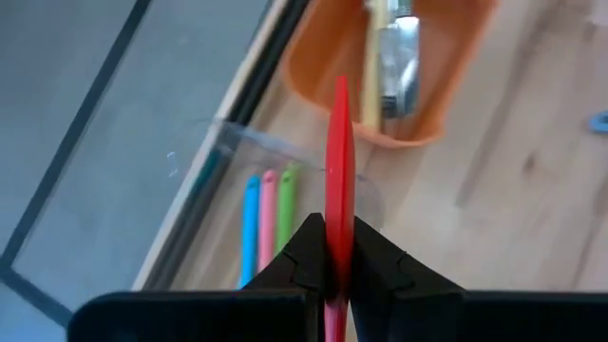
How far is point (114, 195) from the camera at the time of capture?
1032 mm

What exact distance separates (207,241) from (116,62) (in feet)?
3.54

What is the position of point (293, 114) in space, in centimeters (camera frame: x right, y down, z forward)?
(-1.5, -6.6, 33.9)

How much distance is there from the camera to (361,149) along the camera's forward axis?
32.2 centimetres

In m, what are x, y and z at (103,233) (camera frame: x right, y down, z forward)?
(-0.682, 0.198, 1.022)

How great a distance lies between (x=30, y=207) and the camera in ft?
3.54

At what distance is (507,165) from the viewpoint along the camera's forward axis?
0.972 ft

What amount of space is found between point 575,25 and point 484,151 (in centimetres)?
15.5

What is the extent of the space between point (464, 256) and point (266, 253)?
7.58 inches

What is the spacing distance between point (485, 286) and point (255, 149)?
267 mm

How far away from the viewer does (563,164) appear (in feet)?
0.94

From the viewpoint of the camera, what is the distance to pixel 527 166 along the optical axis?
0.962ft

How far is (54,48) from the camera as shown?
1.18m

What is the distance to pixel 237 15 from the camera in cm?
103.2

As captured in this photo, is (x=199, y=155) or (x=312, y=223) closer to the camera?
(x=312, y=223)

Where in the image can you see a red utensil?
(339, 153)

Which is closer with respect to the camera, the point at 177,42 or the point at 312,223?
the point at 312,223

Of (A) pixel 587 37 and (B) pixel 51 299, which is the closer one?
(A) pixel 587 37
